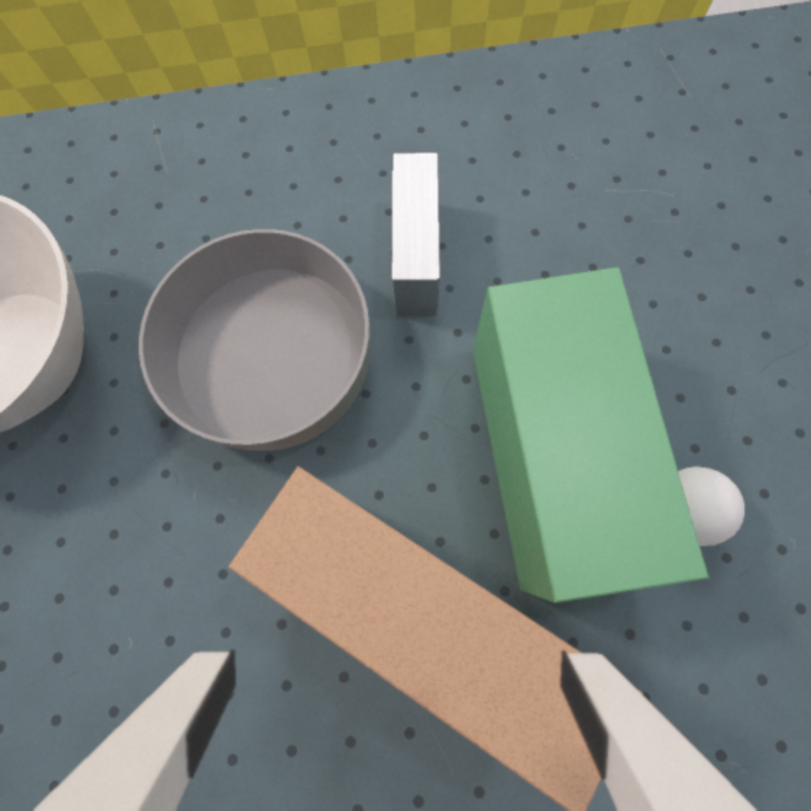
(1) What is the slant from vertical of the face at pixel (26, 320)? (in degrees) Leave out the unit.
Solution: 90
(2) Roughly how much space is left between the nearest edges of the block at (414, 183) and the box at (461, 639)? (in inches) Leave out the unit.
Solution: 4.8
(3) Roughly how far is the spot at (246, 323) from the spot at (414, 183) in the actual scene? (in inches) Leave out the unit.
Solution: 5.5
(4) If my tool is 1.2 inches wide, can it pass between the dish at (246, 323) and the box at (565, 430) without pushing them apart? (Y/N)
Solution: Y
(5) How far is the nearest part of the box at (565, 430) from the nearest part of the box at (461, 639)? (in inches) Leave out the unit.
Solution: 0.5
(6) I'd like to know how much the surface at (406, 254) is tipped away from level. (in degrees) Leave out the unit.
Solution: 0
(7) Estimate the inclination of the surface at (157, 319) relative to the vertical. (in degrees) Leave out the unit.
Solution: 2
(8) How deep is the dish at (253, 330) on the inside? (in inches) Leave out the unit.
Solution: 1.5
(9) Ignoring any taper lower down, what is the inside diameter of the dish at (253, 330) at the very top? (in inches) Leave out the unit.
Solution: 5.1
